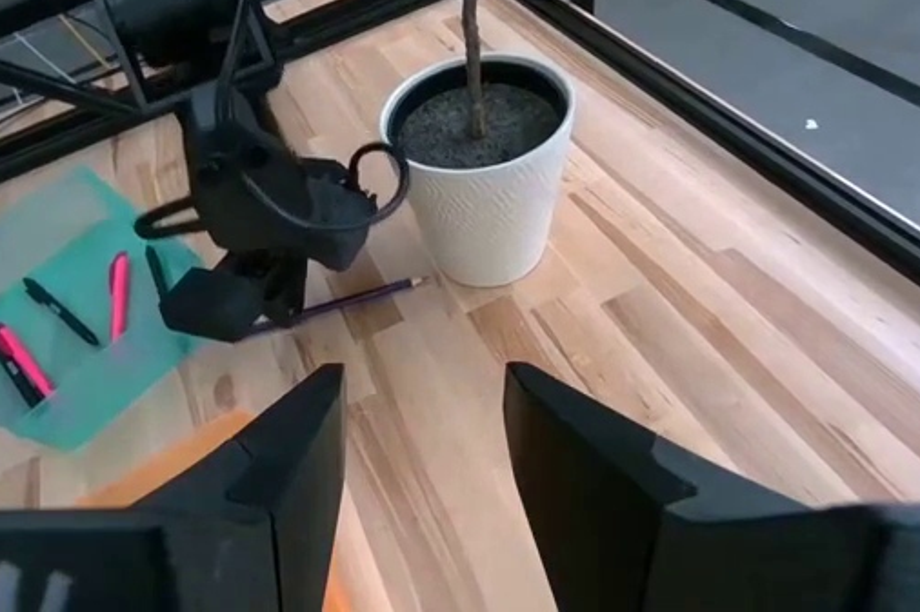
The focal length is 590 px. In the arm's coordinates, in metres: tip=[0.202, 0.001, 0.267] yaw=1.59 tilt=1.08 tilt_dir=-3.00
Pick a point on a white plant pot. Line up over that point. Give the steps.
White plant pot: at (484, 166)
Going straight down, the gripper lands: below the picture
Gap right in the picture ≈ 0.024 m
Gap up in the picture ≈ 0.261 m
Picture right, in the arm's axes = (cos(yaw), sin(yaw)) = (cos(1.59), sin(1.59)) = (-0.019, 1.000)
Picture up, in the arm's axes = (-sin(yaw), cos(yaw)) = (-1.000, -0.019)
Move = gap right × picture right + gap up × picture up = 0.024 × (-0.019, 1.000) + 0.261 × (-1.000, -0.019) = (-0.261, 0.019) m
Target = tip + move = (0.202, 0.001) + (-0.261, 0.019) = (-0.059, 0.020) m
Distance to move = √((-0.261)² + 0.019²) = 0.262 m
Lined up before moving (within 0.02 m)? 0.262 ≥ 0.02, so no
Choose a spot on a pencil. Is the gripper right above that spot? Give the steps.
Pencil: at (366, 298)
Going straight down, the gripper lands: below the picture
Gap right in the picture ≈ -0.086 m
Gap up in the picture ≈ 0.257 m
Picture right, in the arm's axes = (cos(yaw), sin(yaw)) = (cos(1.59), sin(1.59)) = (-0.019, 1.000)
Picture up, in the arm's axes = (-sin(yaw), cos(yaw)) = (-1.000, -0.019)
Move = gap right × picture right + gap up × picture up = -0.086 × (-0.019, 1.000) + 0.257 × (-1.000, -0.019) = (-0.255, -0.091) m
Target = tip + move = (0.202, 0.001) + (-0.255, -0.091) = (-0.053, -0.090) m
Distance to move = √((-0.255)² + (-0.091)²) = 0.271 m
Lined up (within 0.02 m)? 0.271 ≥ 0.02, so no
